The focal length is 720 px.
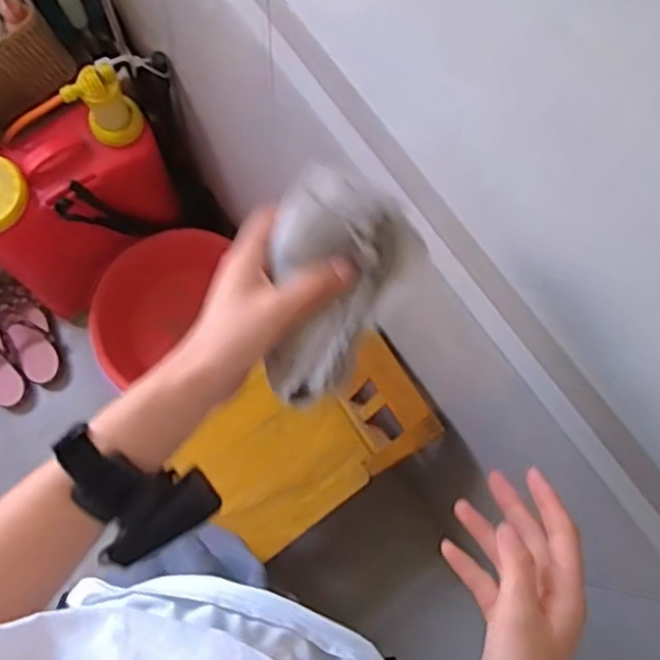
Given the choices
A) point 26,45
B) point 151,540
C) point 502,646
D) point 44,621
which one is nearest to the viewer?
point 44,621

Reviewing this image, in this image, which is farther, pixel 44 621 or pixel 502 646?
pixel 502 646

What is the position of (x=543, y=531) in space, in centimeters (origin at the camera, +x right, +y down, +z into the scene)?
(12.6, 12.0, 43.0)

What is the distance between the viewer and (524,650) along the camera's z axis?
0.37 metres

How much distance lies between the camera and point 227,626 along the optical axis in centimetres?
47.0

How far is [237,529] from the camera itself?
109.4cm

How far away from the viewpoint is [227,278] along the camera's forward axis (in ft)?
1.41

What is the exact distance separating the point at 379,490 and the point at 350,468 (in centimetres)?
25.6

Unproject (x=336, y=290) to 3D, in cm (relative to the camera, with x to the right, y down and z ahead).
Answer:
(0.3, -2.3, 42.6)

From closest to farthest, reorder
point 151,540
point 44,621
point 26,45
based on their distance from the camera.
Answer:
point 44,621
point 151,540
point 26,45

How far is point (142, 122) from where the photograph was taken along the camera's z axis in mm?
1136

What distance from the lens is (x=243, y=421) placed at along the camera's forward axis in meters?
1.14

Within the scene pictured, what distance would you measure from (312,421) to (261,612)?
2.097 ft

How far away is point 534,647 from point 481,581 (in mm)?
73

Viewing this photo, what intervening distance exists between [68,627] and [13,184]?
2.993ft

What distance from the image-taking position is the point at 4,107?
3.646ft

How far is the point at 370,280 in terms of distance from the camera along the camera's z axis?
1.444 ft

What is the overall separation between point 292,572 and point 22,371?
26.33 inches

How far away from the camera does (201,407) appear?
0.41m

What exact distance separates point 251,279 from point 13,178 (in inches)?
31.83

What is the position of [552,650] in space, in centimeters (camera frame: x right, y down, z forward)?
(11.4, 16.5, 37.3)

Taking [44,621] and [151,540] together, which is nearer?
[44,621]
